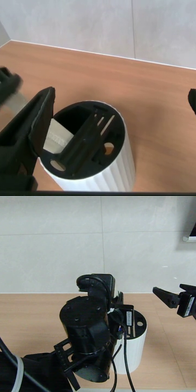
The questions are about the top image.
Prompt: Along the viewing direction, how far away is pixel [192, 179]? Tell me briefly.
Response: The distance between the lens and pixel [192, 179] is 15.8 inches.

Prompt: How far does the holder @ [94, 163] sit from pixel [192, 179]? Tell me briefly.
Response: The estimated distance from the holder @ [94, 163] to pixel [192, 179] is 11.1 inches.

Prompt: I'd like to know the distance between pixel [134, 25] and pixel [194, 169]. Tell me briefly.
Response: The Euclidean distance from pixel [134, 25] to pixel [194, 169] measures 19.3 inches.

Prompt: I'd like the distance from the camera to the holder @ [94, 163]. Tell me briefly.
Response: The depth of the holder @ [94, 163] is 10.1 inches.

